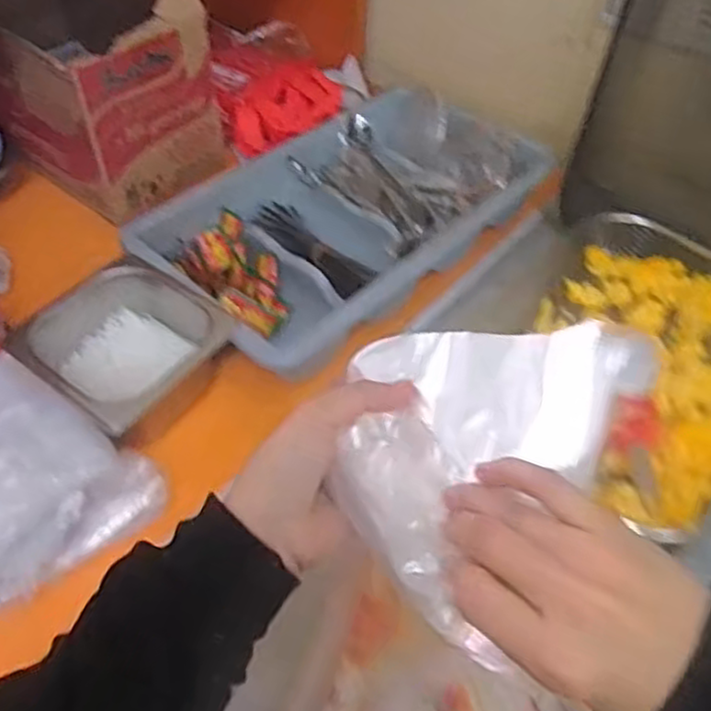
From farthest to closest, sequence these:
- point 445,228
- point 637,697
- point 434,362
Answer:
point 445,228 > point 434,362 > point 637,697

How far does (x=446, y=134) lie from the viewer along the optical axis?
0.932m

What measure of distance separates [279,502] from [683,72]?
2.648 feet

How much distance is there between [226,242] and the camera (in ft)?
2.842

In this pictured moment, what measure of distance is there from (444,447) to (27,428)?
476 mm

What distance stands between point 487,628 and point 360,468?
101mm

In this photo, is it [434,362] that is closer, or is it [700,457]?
[434,362]

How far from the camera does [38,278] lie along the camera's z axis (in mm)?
1002

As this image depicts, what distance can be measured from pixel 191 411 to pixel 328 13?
682mm

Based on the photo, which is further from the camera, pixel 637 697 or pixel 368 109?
pixel 368 109

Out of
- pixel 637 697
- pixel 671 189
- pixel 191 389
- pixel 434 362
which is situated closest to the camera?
pixel 637 697

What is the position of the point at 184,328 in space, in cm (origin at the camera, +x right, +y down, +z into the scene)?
(-19.2, -3.3, 81.1)

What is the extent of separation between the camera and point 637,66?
87.7 cm

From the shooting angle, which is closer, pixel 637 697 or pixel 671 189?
pixel 637 697

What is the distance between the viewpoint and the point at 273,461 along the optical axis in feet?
1.160

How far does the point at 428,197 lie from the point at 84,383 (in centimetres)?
45.9

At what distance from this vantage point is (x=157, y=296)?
2.599ft

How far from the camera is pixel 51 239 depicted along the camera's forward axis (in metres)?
0.991

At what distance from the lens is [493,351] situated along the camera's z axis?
1.231 ft

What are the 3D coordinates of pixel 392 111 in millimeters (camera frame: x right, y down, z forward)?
(55, -365, 1034)

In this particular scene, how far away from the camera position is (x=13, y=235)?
3.163 feet

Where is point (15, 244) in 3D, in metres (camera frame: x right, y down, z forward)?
(-0.463, -0.153, 0.968)

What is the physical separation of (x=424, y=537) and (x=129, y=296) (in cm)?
54.1
